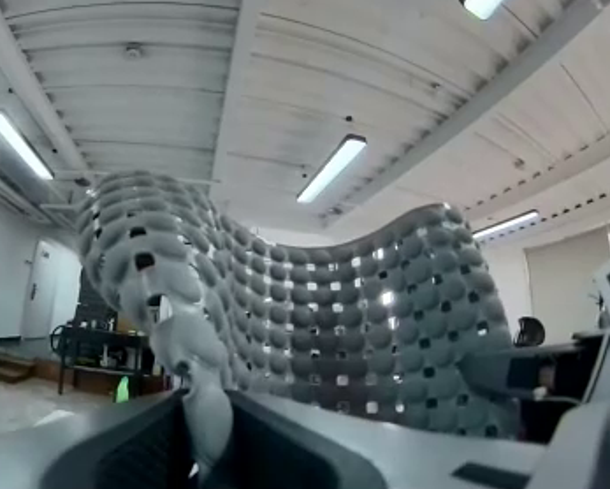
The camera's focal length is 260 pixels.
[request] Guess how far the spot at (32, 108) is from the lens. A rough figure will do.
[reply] 149 cm
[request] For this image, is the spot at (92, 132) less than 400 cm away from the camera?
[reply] yes
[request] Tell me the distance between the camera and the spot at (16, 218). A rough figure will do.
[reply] 296 cm
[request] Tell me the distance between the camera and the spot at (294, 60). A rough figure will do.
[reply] 200 cm
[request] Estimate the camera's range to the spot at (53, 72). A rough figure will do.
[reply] 144 cm
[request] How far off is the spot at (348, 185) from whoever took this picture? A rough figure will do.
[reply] 403 cm
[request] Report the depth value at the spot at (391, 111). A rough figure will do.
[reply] 263 cm
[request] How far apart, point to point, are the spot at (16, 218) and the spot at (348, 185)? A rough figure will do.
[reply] 582 cm
